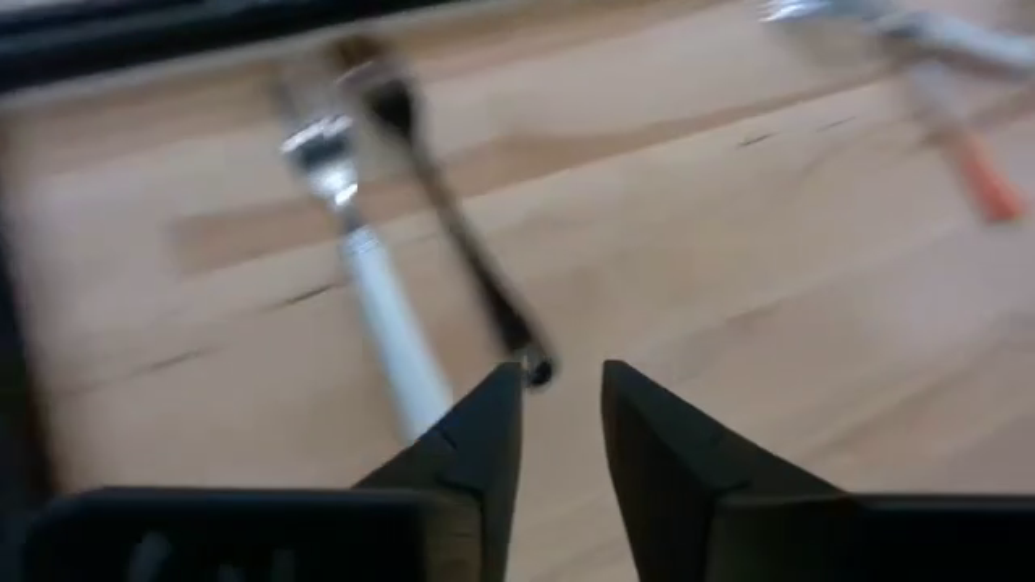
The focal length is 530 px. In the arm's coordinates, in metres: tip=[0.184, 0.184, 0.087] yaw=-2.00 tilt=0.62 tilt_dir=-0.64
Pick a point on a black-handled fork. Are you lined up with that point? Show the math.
Black-handled fork: at (461, 243)
Spot straight below the gripper: (509, 409)
Error right in the image ≈ -0.021 m
Error up in the image ≈ 0.068 m
Image right, in the arm's axes = (cos(yaw), sin(yaw)) = (cos(-2.00), sin(-2.00)) = (-0.416, -0.909)
Image up, in the arm's axes = (-sin(yaw), cos(yaw)) = (0.909, -0.416)
Move = error right × image right + error up × image up = -0.021 × (-0.416, -0.909) + 0.068 × (0.909, -0.416) = (0.071, -0.009) m
Goal = tip + move = (0.184, 0.184) + (0.071, -0.009) = (0.255, 0.175) m
Length of the move = √(0.071² + (-0.009)²) = 0.072 m
Lined up (within 0.02 m)? 0.072 ≥ 0.02, so no
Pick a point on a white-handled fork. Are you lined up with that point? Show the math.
White-handled fork: at (380, 299)
Spot straight below the gripper: (509, 409)
Error right in the image ≈ -0.053 m
Error up in the image ≈ 0.043 m
Image right, in the arm's axes = (cos(yaw), sin(yaw)) = (cos(-2.00), sin(-2.00)) = (-0.416, -0.909)
Image up, in the arm's axes = (-sin(yaw), cos(yaw)) = (0.909, -0.416)
Move = error right × image right + error up × image up = -0.053 × (-0.416, -0.909) + 0.043 × (0.909, -0.416) = (0.061, 0.030) m
Goal = tip + move = (0.184, 0.184) + (0.061, 0.030) = (0.245, 0.214) m
Length of the move = √(0.061² + 0.030²) = 0.068 m
Lined up (within 0.02 m)? 0.068 ≥ 0.02, so no
